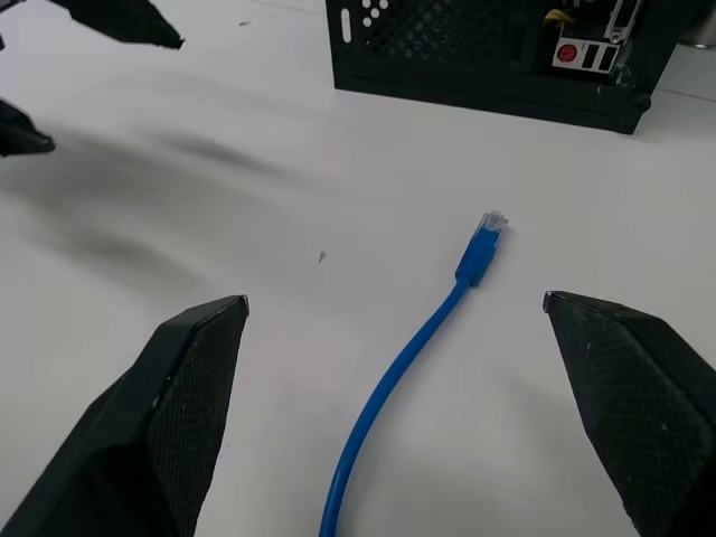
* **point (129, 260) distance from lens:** 205 mm.
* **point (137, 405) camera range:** 61 mm.
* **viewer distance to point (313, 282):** 190 mm.
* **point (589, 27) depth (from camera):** 222 mm.
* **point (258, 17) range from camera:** 377 mm.
